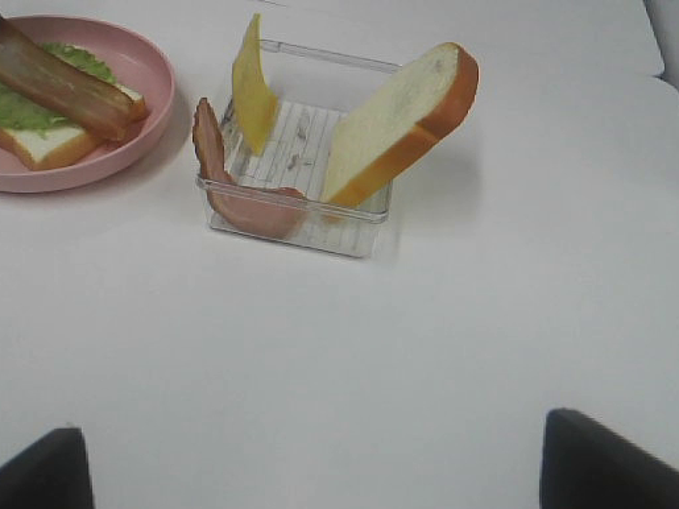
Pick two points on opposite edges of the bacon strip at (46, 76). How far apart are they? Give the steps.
Real span ≈ 3.5 cm
Edge pixels: (32, 99), (57, 58)
Span in pixels = √((57 - 32)² + (99 - 58)²) = 48 px
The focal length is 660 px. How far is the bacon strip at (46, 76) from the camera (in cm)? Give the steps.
Distance from the camera = focal length · real span / span in pixels = 660 · 3.5 / 48 = 48.1 cm
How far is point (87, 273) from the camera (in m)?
0.440
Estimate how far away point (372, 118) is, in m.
0.484
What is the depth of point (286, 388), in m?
0.399
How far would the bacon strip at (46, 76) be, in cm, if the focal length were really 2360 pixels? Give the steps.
Distance from the camera = focal length · real span / span in pixels = 2360 · 3.5 / 48 = 172.1 cm
